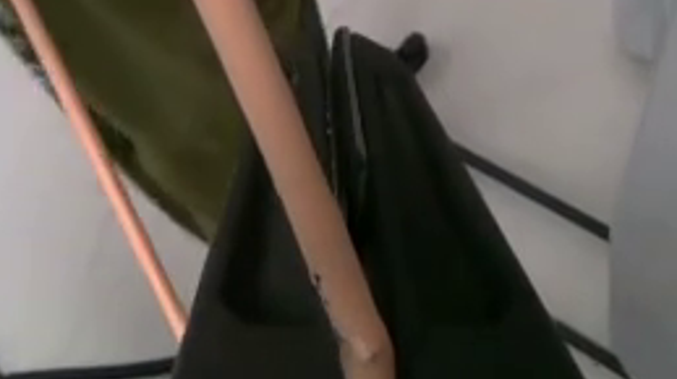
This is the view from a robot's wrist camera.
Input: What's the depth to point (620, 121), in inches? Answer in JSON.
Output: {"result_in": 48}
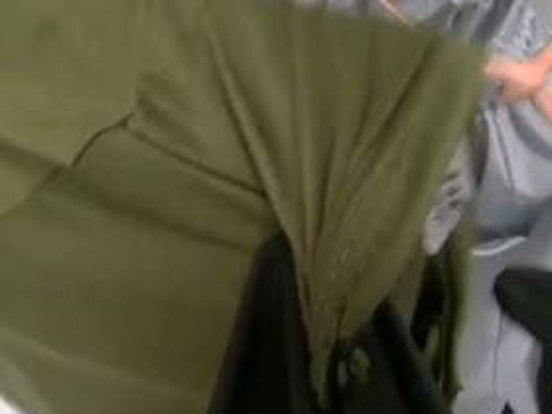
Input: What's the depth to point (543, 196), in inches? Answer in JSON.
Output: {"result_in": 18}
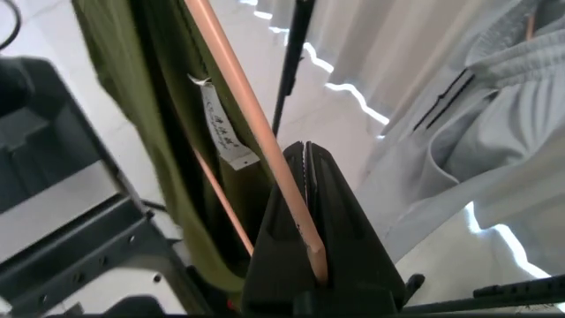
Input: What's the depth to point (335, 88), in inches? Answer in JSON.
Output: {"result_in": 62}
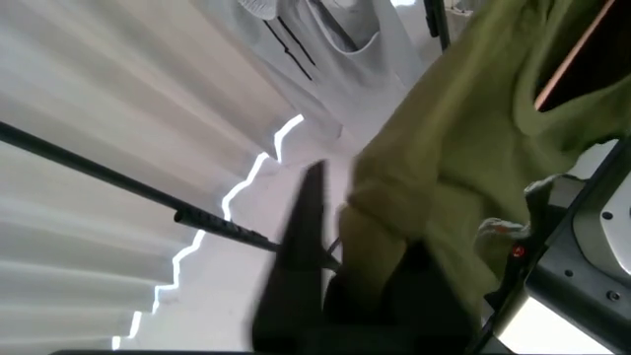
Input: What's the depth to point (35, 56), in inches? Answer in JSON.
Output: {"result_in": 34}
